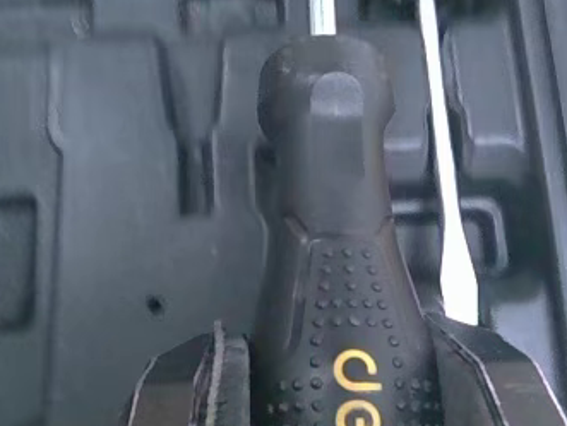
[request] What distance is the point at (4, 255) from the camera at, in mm? Answer in JSON.
[reply] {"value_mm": 138}
[request] How much greater is the camera distance to the point at (444, 305) than to the point at (333, 221), in mm? Answer in JSON.
[reply] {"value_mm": 43}
[request] When you look at this picture and think about how far things are from the camera, which would you say is nearer, the point at (292, 348) or the point at (458, 243)? Answer in JSON.
[reply] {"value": "point at (292, 348)"}
[request] What's the camera depth reading for the point at (131, 60), in mm? Answer in JSON.
[reply] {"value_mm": 144}
